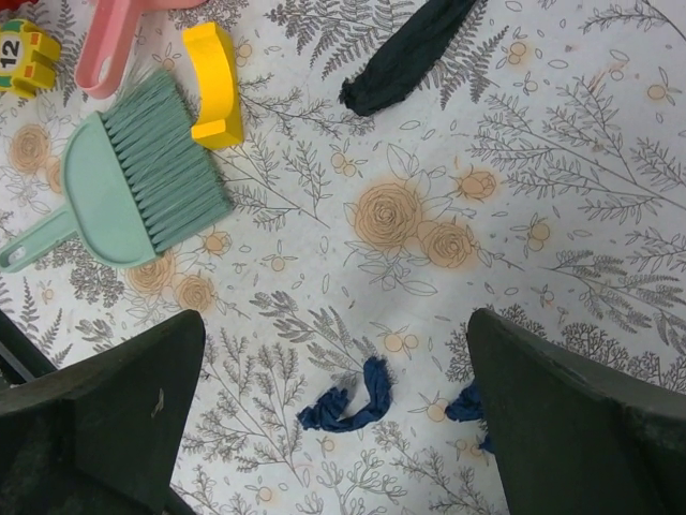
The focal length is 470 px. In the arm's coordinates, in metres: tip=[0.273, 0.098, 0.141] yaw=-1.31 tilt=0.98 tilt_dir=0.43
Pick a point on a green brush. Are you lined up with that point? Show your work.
Green brush: pixel (145, 195)
Going straight down, the gripper lands at: (395, 310)
Error right in the picture ~ -0.175 m
Error up in the picture ~ 0.081 m
Picture right, in the arm's axes = (cos(yaw), sin(yaw)) = (cos(-1.31), sin(-1.31)) = (0.258, -0.966)
Picture up, in the arm's axes = (-sin(yaw), cos(yaw)) = (0.966, 0.258)
Move = error right * picture right + error up * picture up = -0.175 * (0.258, -0.966) + 0.081 * (0.966, 0.258) = (0.033, 0.190) m
Goal = tip + move = (0.273, 0.098) + (0.033, 0.190) = (0.306, 0.288) m
Distance to move = sqrt(0.033**2 + 0.190**2) = 0.193 m
Lined up (within 0.02 m)? 0.193 >= 0.02, so no
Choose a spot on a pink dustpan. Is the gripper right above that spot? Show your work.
Pink dustpan: pixel (110, 37)
Going straight down, the gripper lands at: (395, 310)
Error right in the picture ~ -0.181 m
Error up in the picture ~ 0.182 m
Picture right, in the arm's axes = (cos(yaw), sin(yaw)) = (cos(-1.31), sin(-1.31)) = (0.258, -0.966)
Picture up, in the arm's axes = (-sin(yaw), cos(yaw)) = (0.966, 0.258)
Move = error right * picture right + error up * picture up = -0.181 * (0.258, -0.966) + 0.182 * (0.966, 0.258) = (0.129, 0.222) m
Goal = tip + move = (0.273, 0.098) + (0.129, 0.222) = (0.402, 0.320) m
Distance to move = sqrt(0.129**2 + 0.222**2) = 0.257 m
Lined up (within 0.02 m)? 0.257 >= 0.02, so no
